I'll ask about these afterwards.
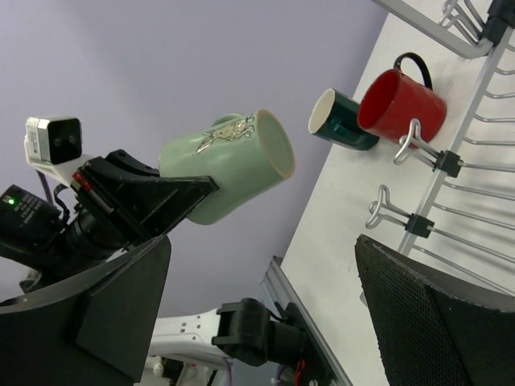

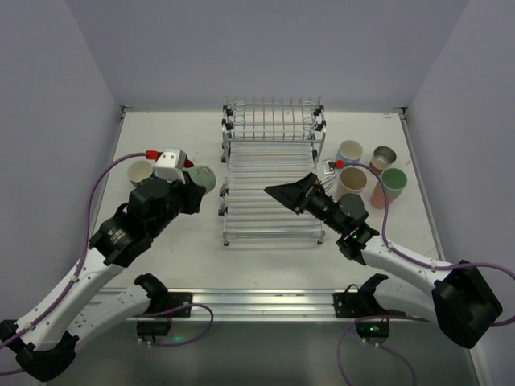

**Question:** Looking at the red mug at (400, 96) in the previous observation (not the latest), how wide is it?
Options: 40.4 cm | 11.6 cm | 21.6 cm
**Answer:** 11.6 cm

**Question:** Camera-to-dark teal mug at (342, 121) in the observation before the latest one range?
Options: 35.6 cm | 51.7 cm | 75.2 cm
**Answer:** 51.7 cm

